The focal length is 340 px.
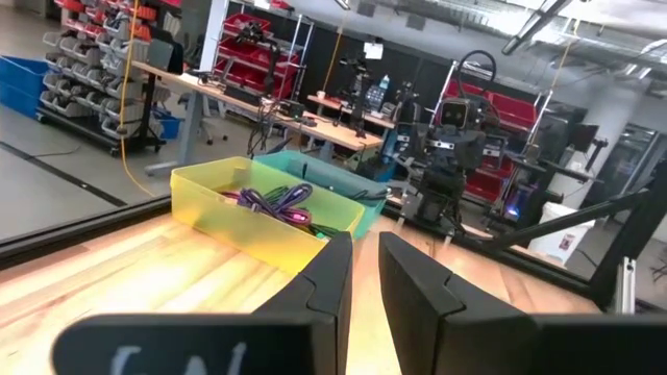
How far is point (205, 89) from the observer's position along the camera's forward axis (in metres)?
2.288

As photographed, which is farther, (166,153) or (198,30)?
(198,30)

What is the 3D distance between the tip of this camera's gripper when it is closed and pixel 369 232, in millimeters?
548

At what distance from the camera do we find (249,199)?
0.408m

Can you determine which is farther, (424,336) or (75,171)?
(75,171)

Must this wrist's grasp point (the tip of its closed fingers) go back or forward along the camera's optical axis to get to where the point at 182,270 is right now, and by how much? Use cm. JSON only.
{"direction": "forward", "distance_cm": 27.3}

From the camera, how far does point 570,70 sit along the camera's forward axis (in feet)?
13.007

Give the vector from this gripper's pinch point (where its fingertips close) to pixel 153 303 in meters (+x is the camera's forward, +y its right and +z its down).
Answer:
(0.214, -0.187, 0.090)

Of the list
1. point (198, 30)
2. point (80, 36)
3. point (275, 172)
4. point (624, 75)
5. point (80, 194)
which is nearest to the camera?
point (275, 172)

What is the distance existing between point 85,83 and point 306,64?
2.832 m

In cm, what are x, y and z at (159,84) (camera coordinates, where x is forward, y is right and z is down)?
(288.6, -151.7, -91.3)

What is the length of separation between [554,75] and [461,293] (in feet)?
16.201

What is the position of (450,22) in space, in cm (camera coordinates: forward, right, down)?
(429.1, 146.5, -215.8)

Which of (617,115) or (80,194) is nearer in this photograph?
(80,194)

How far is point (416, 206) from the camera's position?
30.83 inches

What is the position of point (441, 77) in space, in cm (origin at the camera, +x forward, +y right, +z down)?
(448.7, 140.1, -151.1)

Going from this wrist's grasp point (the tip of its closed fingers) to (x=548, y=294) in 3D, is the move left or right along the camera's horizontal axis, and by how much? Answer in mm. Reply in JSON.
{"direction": "right", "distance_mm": 393}

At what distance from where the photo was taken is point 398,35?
176.94 inches

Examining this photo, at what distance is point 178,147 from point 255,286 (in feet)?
11.027

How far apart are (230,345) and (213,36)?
5414 mm

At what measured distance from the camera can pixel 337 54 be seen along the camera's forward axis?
473.8 centimetres

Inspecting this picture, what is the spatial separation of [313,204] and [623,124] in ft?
15.765

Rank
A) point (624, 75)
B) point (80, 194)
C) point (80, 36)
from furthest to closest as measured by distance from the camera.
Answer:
point (624, 75), point (80, 36), point (80, 194)

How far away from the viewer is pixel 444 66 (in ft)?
14.589

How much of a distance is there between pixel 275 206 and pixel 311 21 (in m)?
4.840

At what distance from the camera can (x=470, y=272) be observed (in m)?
0.622

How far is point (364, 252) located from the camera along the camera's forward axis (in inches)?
22.32
